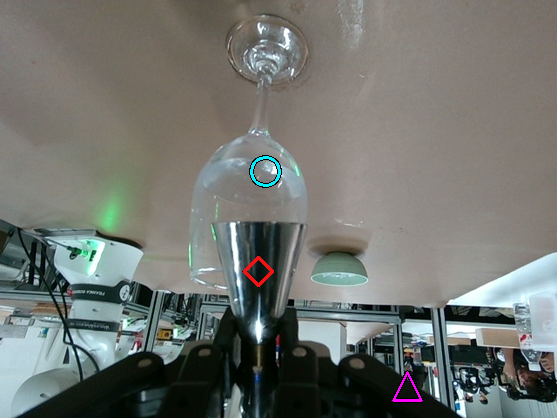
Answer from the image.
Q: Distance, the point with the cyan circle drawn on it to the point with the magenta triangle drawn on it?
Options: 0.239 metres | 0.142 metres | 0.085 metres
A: 0.142 metres
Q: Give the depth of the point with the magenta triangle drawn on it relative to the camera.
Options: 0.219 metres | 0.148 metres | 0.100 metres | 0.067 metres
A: 0.100 metres
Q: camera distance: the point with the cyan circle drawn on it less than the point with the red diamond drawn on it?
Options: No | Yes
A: No
